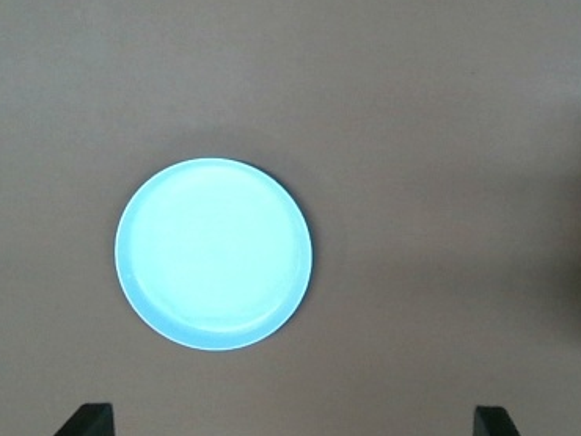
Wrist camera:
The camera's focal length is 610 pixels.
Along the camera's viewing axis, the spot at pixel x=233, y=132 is 58.1 cm out.
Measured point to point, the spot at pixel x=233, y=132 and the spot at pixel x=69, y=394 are 31.5 cm apart.
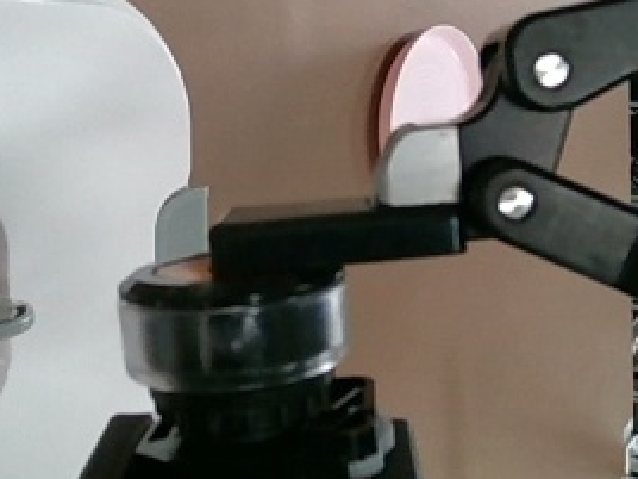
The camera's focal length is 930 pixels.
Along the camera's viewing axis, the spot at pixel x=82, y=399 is 37.5 cm out.
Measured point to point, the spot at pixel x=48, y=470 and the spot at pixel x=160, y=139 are 13.9 cm apart.
